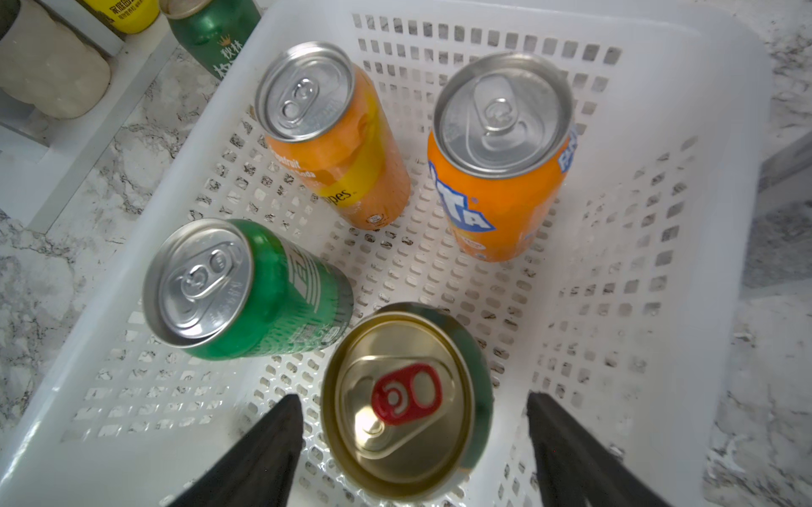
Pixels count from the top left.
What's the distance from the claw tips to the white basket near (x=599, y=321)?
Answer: I estimate 11.2cm.
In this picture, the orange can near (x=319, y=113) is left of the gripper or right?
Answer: Looks like left.
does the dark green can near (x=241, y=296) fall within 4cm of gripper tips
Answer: no
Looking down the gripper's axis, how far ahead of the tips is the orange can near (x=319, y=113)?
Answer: 8.2cm.
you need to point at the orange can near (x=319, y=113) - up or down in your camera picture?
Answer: Move the hand up.
